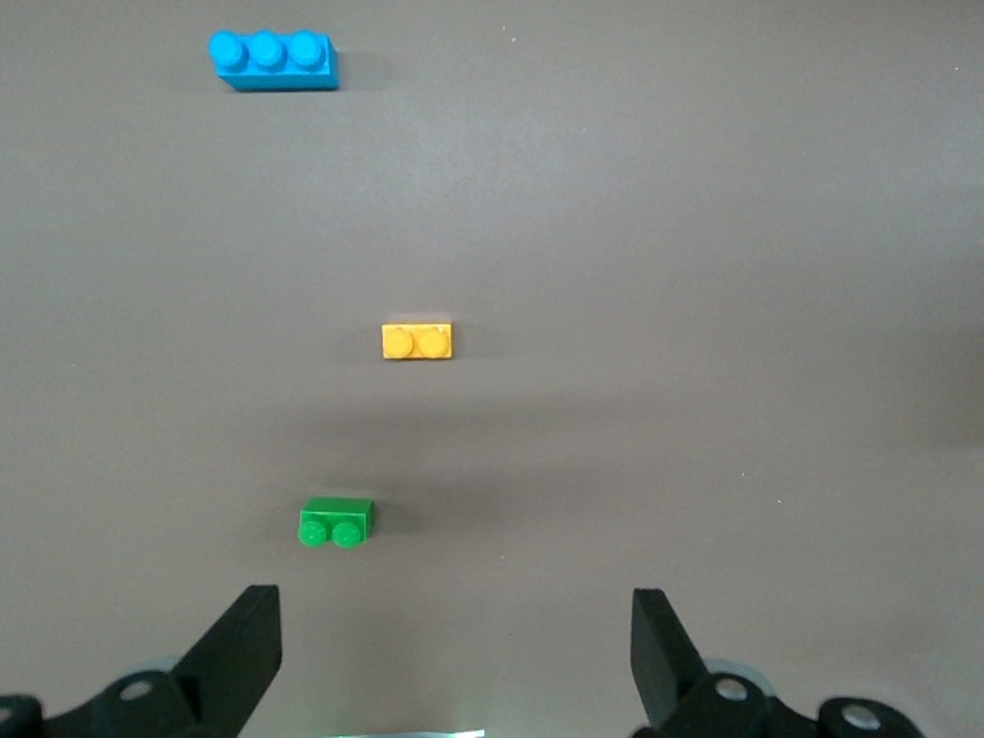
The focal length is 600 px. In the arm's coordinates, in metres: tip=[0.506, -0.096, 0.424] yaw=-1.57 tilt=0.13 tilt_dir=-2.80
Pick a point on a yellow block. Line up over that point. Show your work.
Yellow block: at (405, 339)
Where the gripper would land: (466, 346)
Gap right in the image ≈ -0.054 m
Gap up in the image ≈ 0.016 m
Image right, in the arm's axes = (cos(yaw), sin(yaw)) = (cos(-1.57), sin(-1.57)) = (0.001, -1.000)
Image up, in the arm's axes = (-sin(yaw), cos(yaw)) = (1.000, 0.001)
Move = gap right * image right + gap up * image up = -0.054 * (0.001, -1.000) + 0.016 * (1.000, 0.001) = (0.016, 0.054) m
New position = tip + move = (0.506, -0.096) + (0.016, 0.054) = (0.522, -0.042) m
Length of the move = sqrt(0.016^2 + 0.054^2) = 0.056 m
Lined up to begin with (within 0.02 m)? 0.056 >= 0.02, so no
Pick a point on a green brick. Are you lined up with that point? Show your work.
Green brick: at (340, 521)
Where the gripper would land: (466, 346)
Gap right in the image ≈ -0.125 m
Gap up in the image ≈ -0.158 m
Image right, in the arm's axes = (cos(yaw), sin(yaw)) = (cos(-1.57), sin(-1.57)) = (0.001, -1.000)
Image up, in the arm's axes = (-sin(yaw), cos(yaw)) = (1.000, 0.001)
Move = gap right * image right + gap up * image up = -0.125 * (0.001, -1.000) + (-0.158) * (1.000, 0.001) = (-0.158, 0.125) m
New position = tip + move = (0.506, -0.096) + (-0.158, 0.125) = (0.348, 0.029) m
Length of the move = sqrt((-0.158)^2 + 0.125^2) = 0.201 m
Lined up (within 0.02 m)? 0.201 >= 0.02, so no
